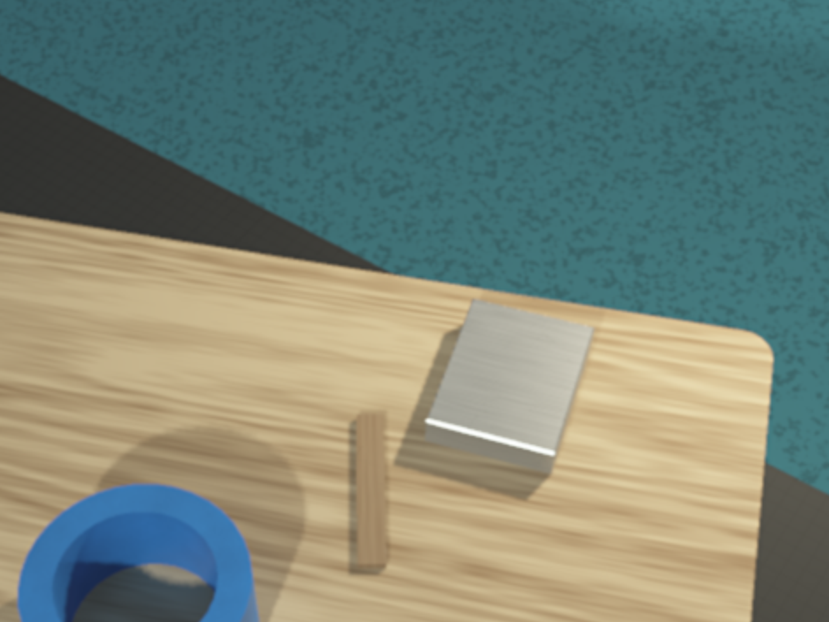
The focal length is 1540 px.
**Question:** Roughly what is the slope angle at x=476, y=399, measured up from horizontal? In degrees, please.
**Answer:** 0

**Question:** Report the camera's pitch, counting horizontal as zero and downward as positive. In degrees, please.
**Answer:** 50

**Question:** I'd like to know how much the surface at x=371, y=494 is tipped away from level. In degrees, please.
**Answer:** 0

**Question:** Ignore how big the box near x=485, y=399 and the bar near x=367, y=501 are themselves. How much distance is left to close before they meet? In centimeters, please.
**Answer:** 2

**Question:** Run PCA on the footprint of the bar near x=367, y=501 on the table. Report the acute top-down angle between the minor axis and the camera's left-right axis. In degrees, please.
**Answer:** 2

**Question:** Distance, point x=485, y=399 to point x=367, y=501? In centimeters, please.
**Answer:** 8

